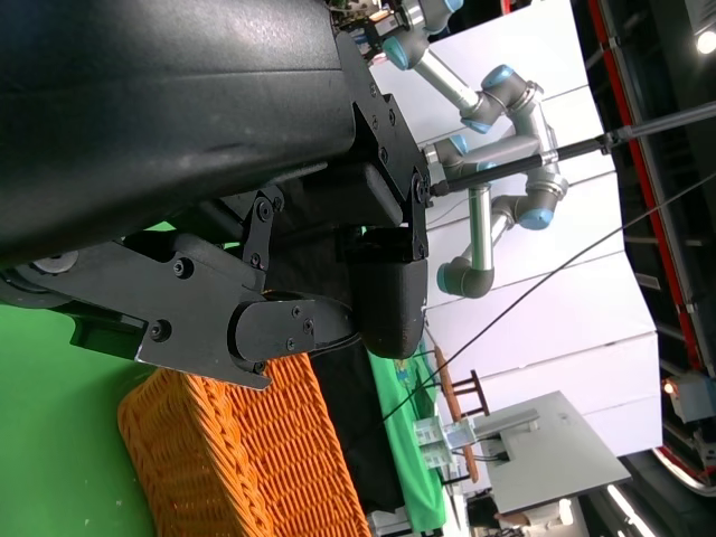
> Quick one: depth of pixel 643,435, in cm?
207.4
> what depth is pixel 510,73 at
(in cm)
151.4
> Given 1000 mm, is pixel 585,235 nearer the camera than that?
No
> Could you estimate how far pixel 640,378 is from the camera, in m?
2.003
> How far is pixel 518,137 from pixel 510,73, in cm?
22.1
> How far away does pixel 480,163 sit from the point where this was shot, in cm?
135.7
